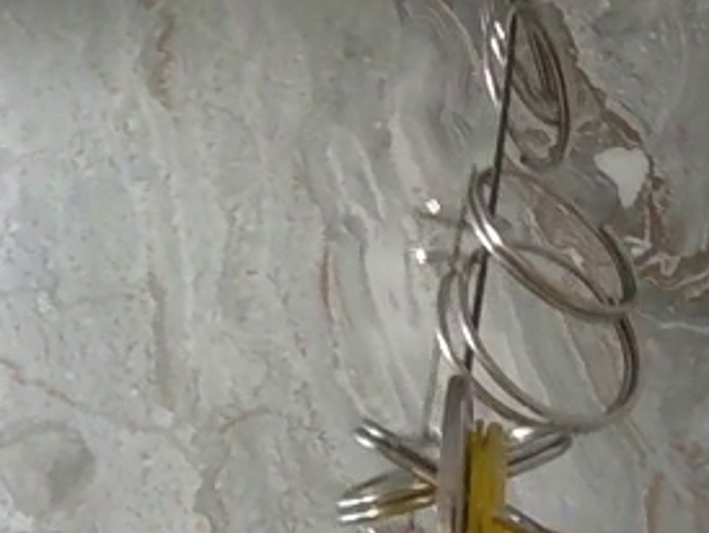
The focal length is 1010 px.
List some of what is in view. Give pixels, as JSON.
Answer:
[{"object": "disc", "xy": [454, 477]}]

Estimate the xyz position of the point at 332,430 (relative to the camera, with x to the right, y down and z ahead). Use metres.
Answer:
(-0.006, 0.054, 0.340)

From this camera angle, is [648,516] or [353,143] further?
[353,143]

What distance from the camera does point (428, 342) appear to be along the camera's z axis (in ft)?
1.13

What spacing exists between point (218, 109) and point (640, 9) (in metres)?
0.16

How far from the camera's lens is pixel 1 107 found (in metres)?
0.36

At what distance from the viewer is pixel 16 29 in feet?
1.20

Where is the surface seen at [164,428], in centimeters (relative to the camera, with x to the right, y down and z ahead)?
(-6.1, 5.2, 34.1)

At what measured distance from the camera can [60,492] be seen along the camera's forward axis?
0.34m

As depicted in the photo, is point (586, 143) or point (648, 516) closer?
point (648, 516)

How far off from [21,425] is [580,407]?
0.601 ft

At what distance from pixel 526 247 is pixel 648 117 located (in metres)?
0.07

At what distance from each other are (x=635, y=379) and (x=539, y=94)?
0.348 ft

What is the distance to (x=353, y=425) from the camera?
340 millimetres

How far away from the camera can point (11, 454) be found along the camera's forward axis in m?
0.34

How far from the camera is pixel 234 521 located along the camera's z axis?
33.5 centimetres

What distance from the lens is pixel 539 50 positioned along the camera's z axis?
360mm
